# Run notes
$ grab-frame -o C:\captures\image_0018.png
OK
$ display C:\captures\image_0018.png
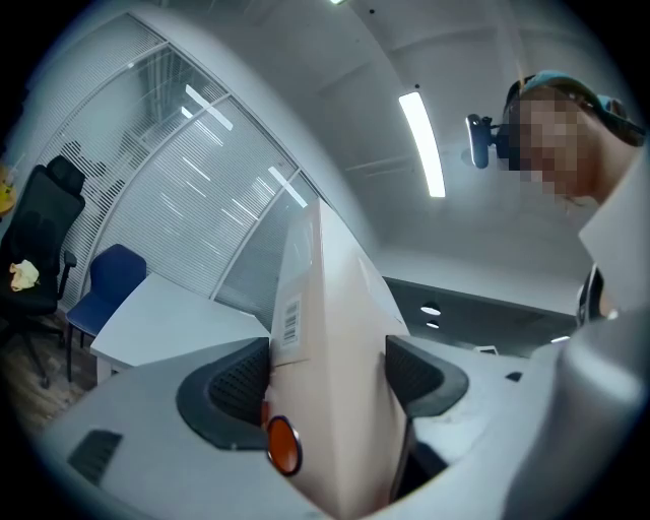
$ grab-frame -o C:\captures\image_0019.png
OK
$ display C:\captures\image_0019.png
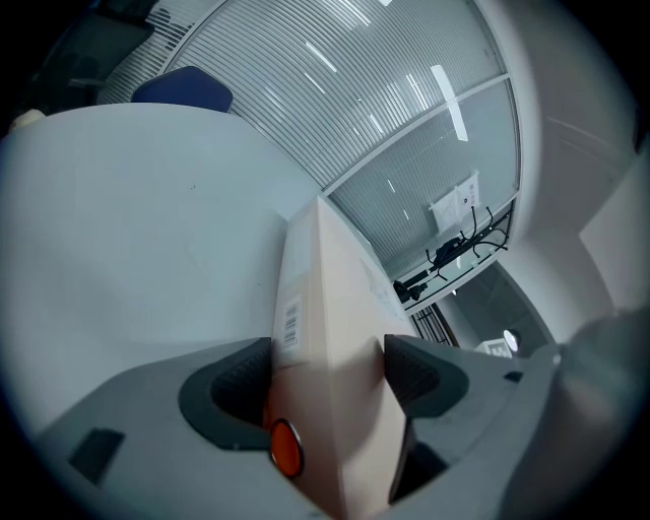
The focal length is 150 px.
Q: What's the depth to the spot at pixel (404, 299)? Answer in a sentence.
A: The depth is 95 cm.
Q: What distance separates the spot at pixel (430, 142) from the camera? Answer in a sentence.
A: The camera is 62 cm from the spot at pixel (430, 142).
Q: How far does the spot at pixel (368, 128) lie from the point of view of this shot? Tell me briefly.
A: Roughly 57 cm from the viewpoint.
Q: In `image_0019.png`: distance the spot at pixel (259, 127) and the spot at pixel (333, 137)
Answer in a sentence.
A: That's roughly 33 cm.
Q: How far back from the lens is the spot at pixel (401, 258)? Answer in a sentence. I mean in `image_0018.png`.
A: It's roughly 254 cm from the lens.
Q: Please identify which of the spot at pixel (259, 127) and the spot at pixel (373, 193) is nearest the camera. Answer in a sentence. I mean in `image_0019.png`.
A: I'd say the spot at pixel (259, 127).
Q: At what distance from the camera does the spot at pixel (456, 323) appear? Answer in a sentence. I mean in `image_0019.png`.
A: That's 347 cm.
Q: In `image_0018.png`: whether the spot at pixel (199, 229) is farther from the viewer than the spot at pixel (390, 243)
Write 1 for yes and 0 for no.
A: 0
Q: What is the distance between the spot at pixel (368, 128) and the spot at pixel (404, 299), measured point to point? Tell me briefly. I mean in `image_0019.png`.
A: 102 cm
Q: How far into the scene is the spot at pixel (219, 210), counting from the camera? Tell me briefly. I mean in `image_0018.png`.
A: Roughly 109 cm.
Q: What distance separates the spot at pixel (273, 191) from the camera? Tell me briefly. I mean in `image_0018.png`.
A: Depth: 140 cm.
